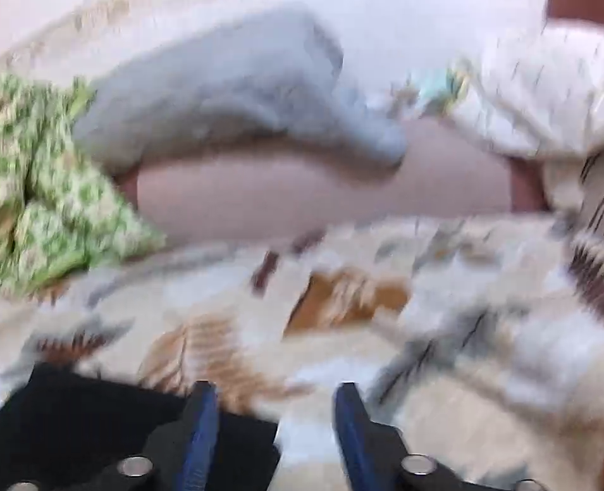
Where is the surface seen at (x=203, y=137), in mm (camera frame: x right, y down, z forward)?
(-151, -171, 580)

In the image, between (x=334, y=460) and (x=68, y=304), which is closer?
(x=334, y=460)

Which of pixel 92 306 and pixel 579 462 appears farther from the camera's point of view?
pixel 92 306

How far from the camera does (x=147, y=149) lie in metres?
0.597

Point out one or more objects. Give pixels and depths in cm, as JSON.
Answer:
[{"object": "white patterned cloth", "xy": [561, 96], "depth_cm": 45.2}]

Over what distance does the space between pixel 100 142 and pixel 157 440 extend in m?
0.637

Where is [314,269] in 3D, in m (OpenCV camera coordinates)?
(0.014, 0.028, 0.462)

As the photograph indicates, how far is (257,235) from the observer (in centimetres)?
61.1

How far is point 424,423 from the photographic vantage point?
0.761 ft

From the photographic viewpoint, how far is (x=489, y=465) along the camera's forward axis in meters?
0.188

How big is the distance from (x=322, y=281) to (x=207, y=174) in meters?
0.297

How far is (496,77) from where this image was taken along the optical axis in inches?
21.13

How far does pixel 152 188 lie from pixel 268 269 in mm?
291

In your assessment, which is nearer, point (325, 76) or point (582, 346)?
point (582, 346)

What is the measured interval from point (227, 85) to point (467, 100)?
1.221 ft

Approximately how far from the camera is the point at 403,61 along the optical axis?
76.9 cm

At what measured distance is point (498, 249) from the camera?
455mm

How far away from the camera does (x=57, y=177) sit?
556mm
